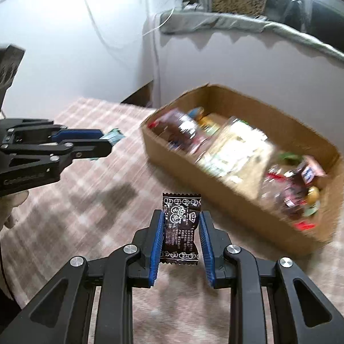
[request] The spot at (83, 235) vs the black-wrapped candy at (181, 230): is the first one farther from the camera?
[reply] Yes
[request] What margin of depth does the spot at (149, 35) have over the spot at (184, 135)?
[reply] 36.1 cm
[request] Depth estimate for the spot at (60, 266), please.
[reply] 16.3 cm
